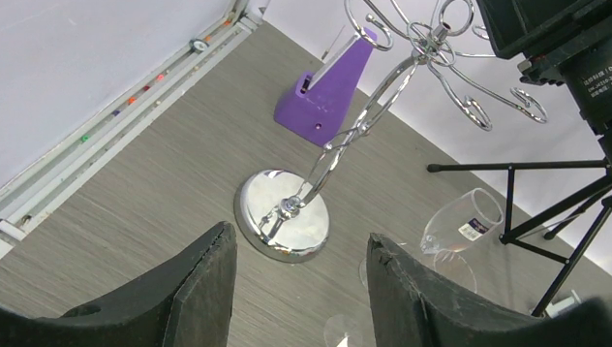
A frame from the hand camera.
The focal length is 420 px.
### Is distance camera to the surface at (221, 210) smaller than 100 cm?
yes

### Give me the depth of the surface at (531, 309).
~77.0 cm

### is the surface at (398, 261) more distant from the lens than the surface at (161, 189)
no

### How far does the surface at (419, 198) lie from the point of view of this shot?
~79.6 cm

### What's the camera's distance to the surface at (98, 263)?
~44.5 cm

